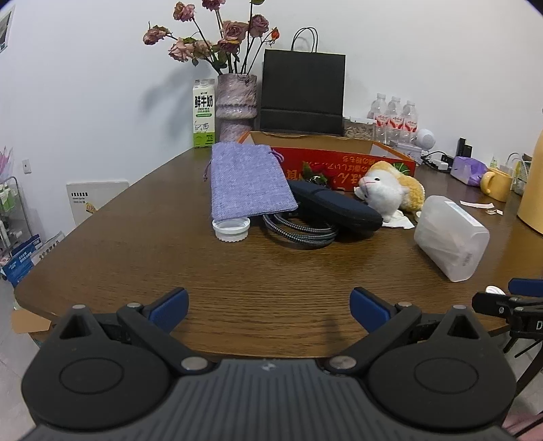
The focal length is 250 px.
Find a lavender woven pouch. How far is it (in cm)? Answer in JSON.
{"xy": [249, 184], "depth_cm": 31.2}
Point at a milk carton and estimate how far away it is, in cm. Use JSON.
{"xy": [204, 88], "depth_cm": 71.1}
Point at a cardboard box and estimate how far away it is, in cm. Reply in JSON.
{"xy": [343, 159], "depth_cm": 40.1}
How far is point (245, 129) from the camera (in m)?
0.770
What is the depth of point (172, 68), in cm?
76.0
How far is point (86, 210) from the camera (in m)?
1.043
